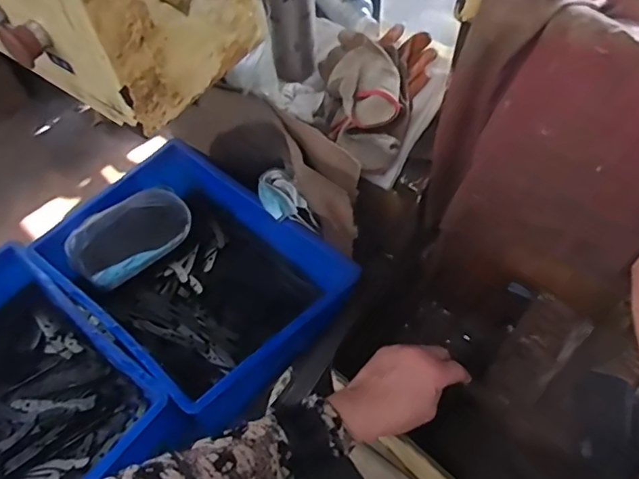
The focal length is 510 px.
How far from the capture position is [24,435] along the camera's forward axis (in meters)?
0.70

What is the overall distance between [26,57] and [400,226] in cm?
46.2

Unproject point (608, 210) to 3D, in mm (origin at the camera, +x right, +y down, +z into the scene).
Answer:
(278, -28, 492)

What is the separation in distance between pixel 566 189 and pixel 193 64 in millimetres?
388

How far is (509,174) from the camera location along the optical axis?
0.53m

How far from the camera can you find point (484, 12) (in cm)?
50.9

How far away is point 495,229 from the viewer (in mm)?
561

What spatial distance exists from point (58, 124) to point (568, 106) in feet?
6.53

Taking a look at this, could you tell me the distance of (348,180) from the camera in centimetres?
59.3

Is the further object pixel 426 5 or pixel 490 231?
pixel 426 5

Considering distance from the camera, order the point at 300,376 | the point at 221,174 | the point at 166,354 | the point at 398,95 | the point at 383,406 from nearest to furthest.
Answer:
the point at 383,406
the point at 398,95
the point at 300,376
the point at 166,354
the point at 221,174

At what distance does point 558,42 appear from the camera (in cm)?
47.7

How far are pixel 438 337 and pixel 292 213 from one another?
0.29 m

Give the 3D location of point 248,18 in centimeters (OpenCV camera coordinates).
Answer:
(-7.5, -23.5, 53.9)

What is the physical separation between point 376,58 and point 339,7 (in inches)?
9.78

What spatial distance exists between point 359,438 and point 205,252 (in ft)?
1.56

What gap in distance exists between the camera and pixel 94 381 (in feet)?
2.42

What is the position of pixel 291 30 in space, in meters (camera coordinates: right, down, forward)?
(-0.038, -0.279, 0.677)

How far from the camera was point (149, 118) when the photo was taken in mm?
490

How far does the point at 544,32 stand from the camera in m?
0.48

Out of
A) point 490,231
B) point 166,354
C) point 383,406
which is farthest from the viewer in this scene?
point 166,354

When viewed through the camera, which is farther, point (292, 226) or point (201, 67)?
point (292, 226)

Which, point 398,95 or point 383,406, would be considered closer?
point 383,406
